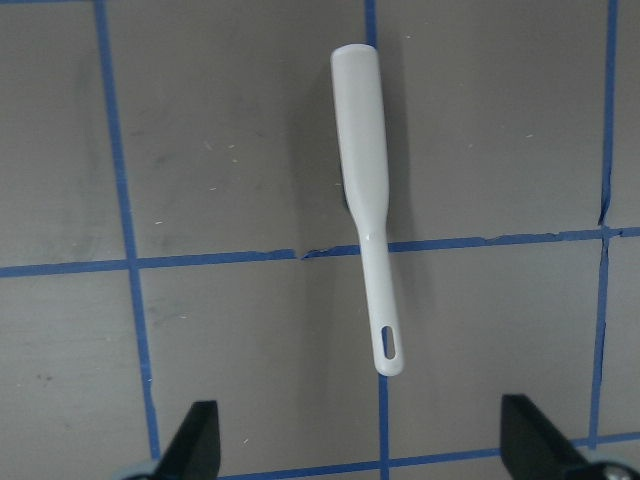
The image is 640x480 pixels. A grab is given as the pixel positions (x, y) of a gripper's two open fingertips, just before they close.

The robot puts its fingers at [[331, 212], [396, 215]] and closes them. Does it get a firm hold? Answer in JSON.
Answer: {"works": true}

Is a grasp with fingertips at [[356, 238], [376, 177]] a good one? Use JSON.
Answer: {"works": false, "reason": "too_narrow"}

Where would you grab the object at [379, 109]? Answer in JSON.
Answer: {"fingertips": [[335, 211], [397, 204]]}

